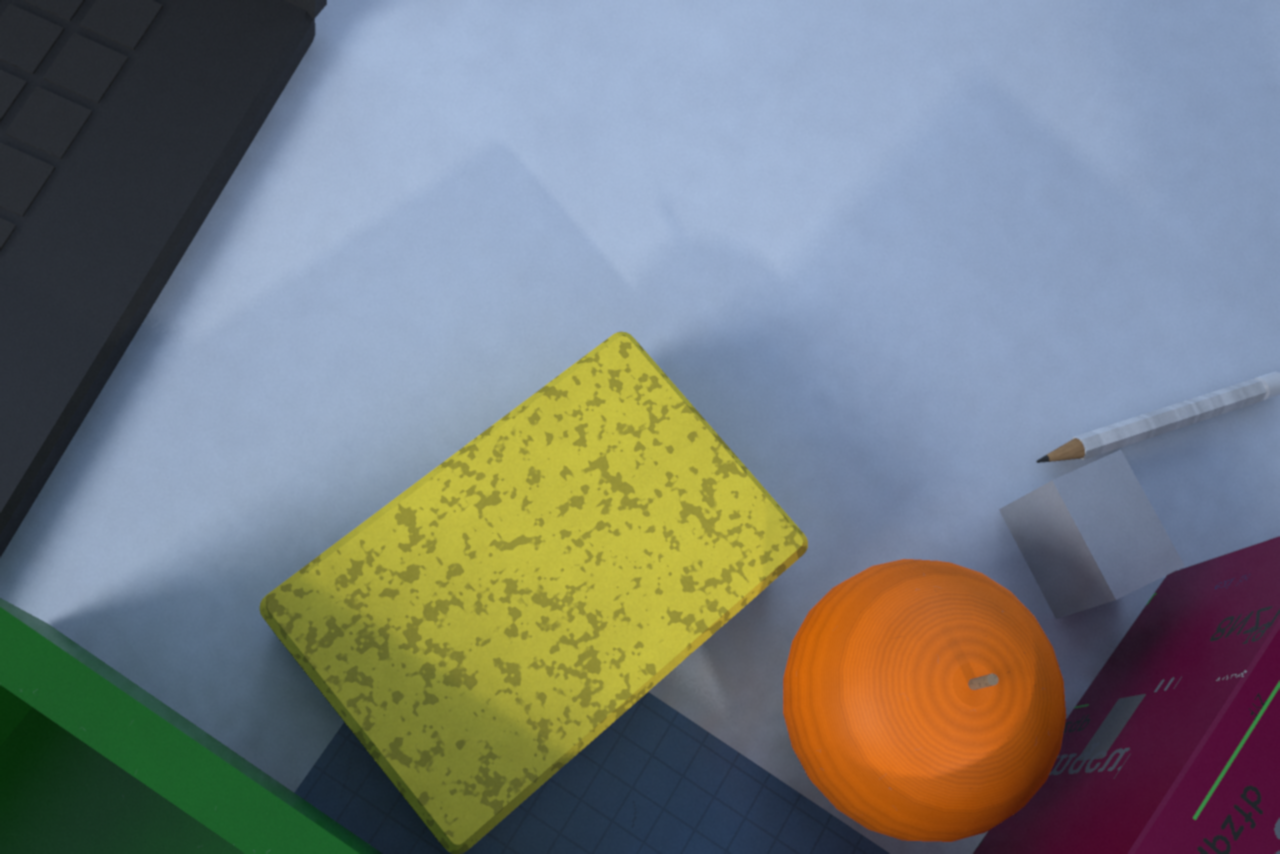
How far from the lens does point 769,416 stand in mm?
361

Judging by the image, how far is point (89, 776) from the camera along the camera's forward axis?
0.30 metres

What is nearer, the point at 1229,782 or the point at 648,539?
the point at 1229,782

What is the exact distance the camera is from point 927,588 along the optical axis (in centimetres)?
29.5

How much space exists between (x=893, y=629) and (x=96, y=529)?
200 mm

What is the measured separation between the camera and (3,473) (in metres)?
0.31

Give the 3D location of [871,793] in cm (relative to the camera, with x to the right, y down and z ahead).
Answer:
(5.3, 8.3, 28.7)

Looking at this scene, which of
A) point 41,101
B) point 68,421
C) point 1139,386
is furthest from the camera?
point 1139,386

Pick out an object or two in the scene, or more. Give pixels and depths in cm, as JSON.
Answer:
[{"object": "sponge", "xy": [533, 588], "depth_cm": 30.0}]

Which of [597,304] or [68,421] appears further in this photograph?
[597,304]

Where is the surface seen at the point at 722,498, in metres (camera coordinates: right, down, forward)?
(0.020, 0.018, 0.314)

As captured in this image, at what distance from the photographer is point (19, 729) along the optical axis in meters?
0.30

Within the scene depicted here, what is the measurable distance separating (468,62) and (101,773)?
221 millimetres

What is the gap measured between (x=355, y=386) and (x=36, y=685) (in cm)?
12.6

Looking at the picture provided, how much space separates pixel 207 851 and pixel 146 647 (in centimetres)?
5.2

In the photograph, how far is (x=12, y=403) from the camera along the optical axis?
0.32 m

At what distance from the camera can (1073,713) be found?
13.65 inches

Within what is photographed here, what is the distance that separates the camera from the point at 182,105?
0.35 metres
